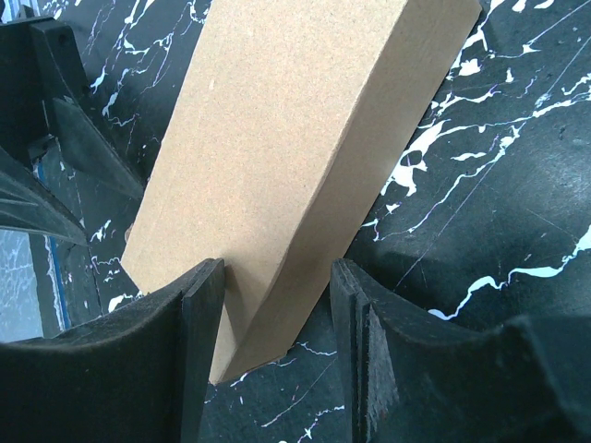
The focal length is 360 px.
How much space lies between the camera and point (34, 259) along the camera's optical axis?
0.402 metres

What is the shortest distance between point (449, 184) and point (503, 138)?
0.025 m

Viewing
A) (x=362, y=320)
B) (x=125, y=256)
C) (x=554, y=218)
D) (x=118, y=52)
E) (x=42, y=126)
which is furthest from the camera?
(x=118, y=52)

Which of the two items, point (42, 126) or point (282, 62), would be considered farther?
point (42, 126)

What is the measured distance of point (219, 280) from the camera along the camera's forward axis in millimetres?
139

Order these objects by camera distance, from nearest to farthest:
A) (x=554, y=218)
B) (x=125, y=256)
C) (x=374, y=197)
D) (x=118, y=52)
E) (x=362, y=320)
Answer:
1. (x=362, y=320)
2. (x=554, y=218)
3. (x=374, y=197)
4. (x=125, y=256)
5. (x=118, y=52)

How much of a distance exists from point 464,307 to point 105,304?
283mm

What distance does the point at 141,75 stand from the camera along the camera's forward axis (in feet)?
0.936

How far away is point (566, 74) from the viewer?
0.413ft

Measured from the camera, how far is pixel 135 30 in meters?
0.294

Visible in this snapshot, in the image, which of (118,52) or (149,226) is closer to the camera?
(149,226)

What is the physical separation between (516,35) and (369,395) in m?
0.139

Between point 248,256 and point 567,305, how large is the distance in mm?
115

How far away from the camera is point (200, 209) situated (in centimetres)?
15.9

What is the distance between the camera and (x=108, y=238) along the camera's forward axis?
12.10 inches

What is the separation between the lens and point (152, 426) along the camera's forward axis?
3.03 inches

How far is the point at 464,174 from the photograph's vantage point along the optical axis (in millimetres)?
144

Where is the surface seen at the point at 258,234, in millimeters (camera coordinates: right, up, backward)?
(-15, -4, -141)

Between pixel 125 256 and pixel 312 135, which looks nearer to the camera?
pixel 312 135

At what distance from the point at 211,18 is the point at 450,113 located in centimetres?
10.9

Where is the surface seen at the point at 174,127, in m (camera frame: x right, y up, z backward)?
(-0.057, 0.046, -0.170)

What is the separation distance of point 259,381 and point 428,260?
0.118 m

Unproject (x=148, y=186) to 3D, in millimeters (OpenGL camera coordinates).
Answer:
(-74, 19, -182)
